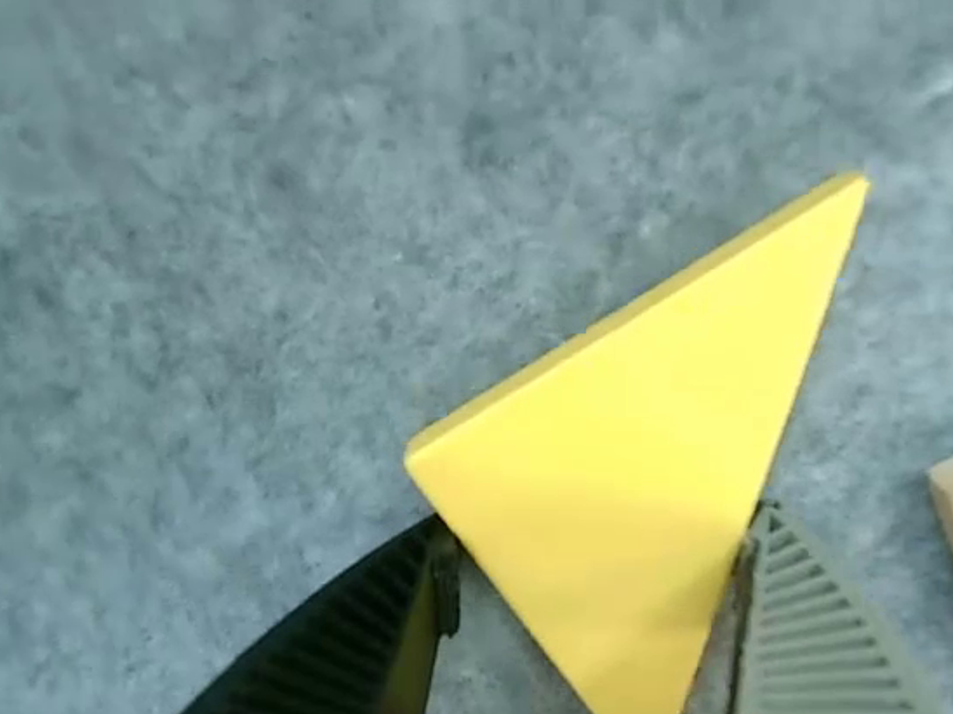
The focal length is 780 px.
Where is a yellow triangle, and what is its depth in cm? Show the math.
Position in the image: (597, 482)
Opposite edges: (497, 386), (762, 481)
Size in the image = sqrt((762 - 497)**2 + (481 - 386)**2) = 282 px
Actual size ~ 3.9 cm
Depth = focal length * actual size / size in the image = 780 * 3.9 / 282 = 10.8 cm
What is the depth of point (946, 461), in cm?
11.2
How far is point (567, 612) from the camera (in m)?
0.117
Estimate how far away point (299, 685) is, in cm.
9.0
